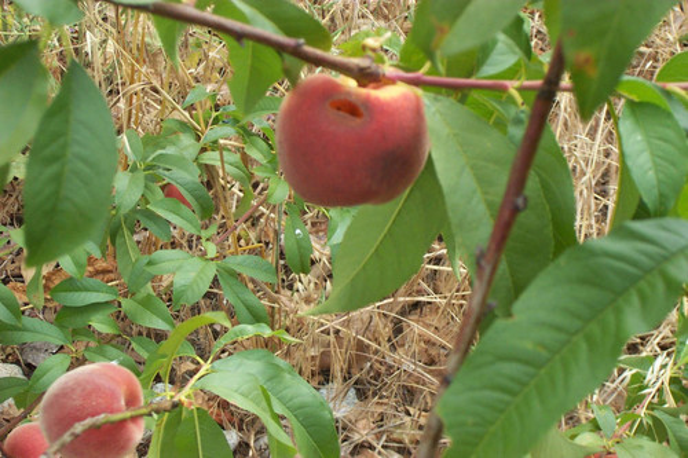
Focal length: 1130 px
How far is the peach at (351,140) away from the green leaf at (483,194)?
A) 9 millimetres
B) 17 millimetres
C) 61 millimetres
D) 32 millimetres
Answer: C
Find the true width of the peach at (351,140).
A) 65 millimetres
B) 231 millimetres
C) 436 millimetres
D) 123 millimetres
Answer: A
Measure the width of the green foliage at (69,171) from the image.
A) 22 millimetres
B) 55 millimetres
C) 35 millimetres
Answer: C
